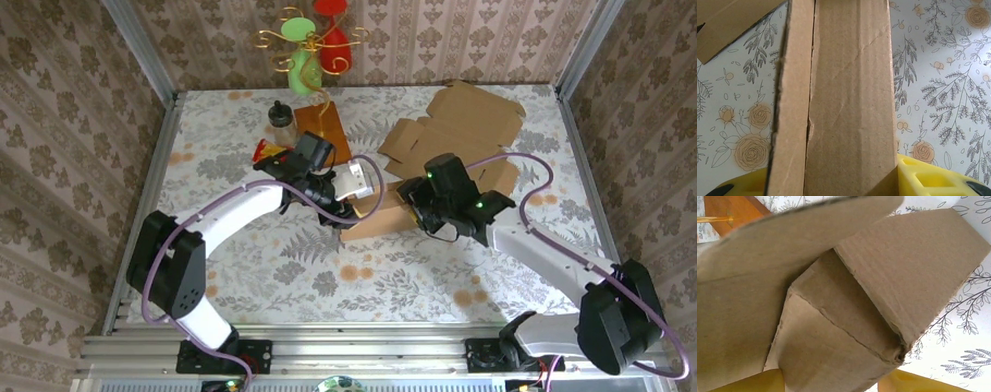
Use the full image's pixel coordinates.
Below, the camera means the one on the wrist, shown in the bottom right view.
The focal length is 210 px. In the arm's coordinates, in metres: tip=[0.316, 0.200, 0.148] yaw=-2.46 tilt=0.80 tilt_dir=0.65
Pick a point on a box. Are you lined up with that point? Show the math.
Box: pixel (833, 353)
Where the gripper would land, going straight down: (831, 379)
Offset right in the image ~ 0.011 m
Offset up in the image ~ 0.026 m
Image right, in the arm's axes = (cos(yaw), sin(yaw)) = (cos(-2.46), sin(-2.46)) = (-0.777, -0.630)
Image up, in the arm's axes = (-sin(yaw), cos(yaw)) = (0.630, -0.777)
Move = offset right * image right + offset up * image up = 0.011 * (-0.777, -0.630) + 0.026 * (0.630, -0.777) = (0.008, -0.027) m
Goal = tip + move = (0.316, 0.200) + (0.008, -0.027) = (0.324, 0.173) m
Length of the move = sqrt(0.008**2 + (-0.027)**2) = 0.028 m
Lined up (within 0.02 m)? 0.028 >= 0.02, so no
